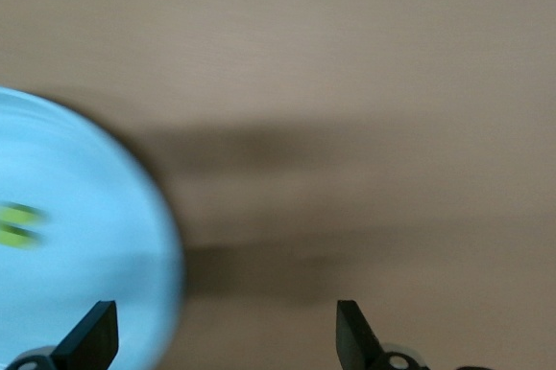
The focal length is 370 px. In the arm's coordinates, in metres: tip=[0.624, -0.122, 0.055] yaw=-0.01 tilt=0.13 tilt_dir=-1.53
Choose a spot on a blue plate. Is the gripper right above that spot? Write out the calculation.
Blue plate: pixel (58, 226)
Going straight down, the gripper lands at: (233, 248)
Offset right in the image: about -0.102 m
Offset up in the image: about 0.018 m
Image right, in the arm's axes = (cos(yaw), sin(yaw)) = (cos(-0.01), sin(-0.01)) = (1.000, -0.010)
Image up, in the arm's axes = (-sin(yaw), cos(yaw)) = (0.010, 1.000)
Move = offset right * image right + offset up * image up = -0.102 * (1.000, -0.010) + 0.018 * (0.010, 1.000) = (-0.102, 0.019) m
Target = tip + move = (0.624, -0.122) + (-0.102, 0.019) = (0.522, -0.103) m
Length of the move = sqrt((-0.102)^2 + 0.019^2) = 0.104 m
Lined up (within 0.02 m)? 0.104 >= 0.02, so no
